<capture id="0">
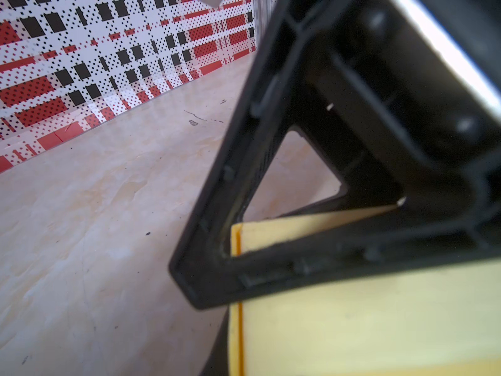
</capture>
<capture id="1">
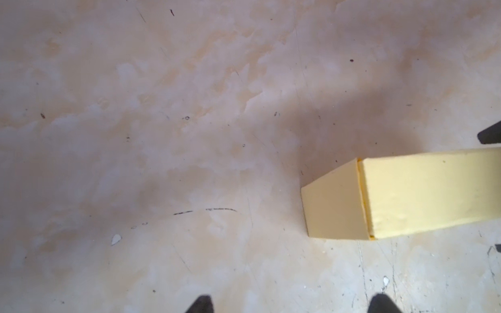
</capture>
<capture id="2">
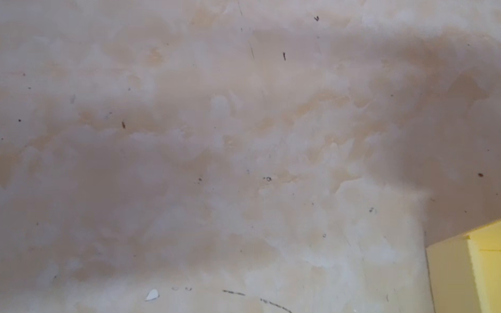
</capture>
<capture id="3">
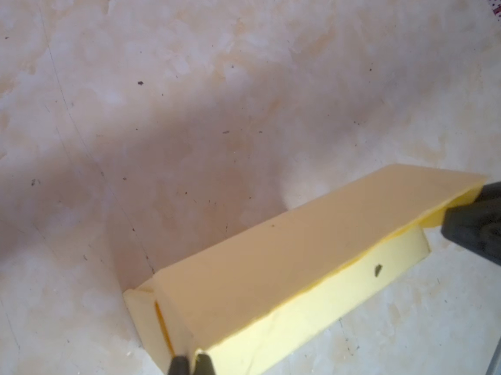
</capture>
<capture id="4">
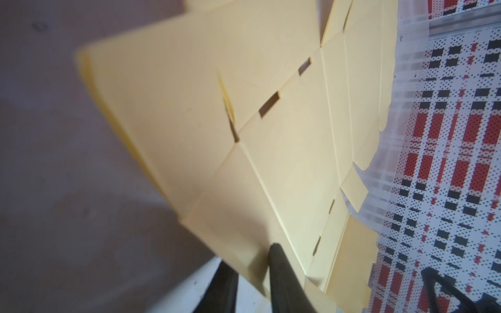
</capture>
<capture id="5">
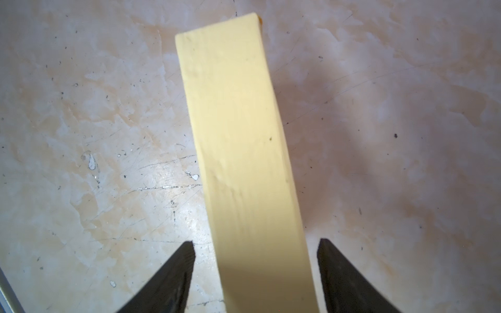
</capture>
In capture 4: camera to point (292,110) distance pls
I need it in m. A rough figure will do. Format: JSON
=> {"value_m": 0.10}
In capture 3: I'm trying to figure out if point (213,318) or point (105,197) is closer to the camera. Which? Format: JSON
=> {"value": "point (213,318)"}
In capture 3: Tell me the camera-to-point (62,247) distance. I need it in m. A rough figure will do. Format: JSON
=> {"value_m": 0.17}
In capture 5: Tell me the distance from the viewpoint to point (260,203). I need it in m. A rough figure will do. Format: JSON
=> {"value_m": 0.08}
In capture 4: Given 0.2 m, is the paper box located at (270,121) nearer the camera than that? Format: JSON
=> {"value": true}
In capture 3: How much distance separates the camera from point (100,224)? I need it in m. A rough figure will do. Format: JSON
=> {"value_m": 0.18}
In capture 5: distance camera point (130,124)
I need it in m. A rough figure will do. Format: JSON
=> {"value_m": 0.19}
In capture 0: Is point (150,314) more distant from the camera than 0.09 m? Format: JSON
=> {"value": true}
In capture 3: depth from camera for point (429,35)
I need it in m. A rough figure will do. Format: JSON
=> {"value_m": 0.43}
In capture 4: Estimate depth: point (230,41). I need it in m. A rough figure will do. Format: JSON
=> {"value_m": 0.06}
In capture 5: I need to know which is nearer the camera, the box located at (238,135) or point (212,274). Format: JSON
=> {"value": "box located at (238,135)"}
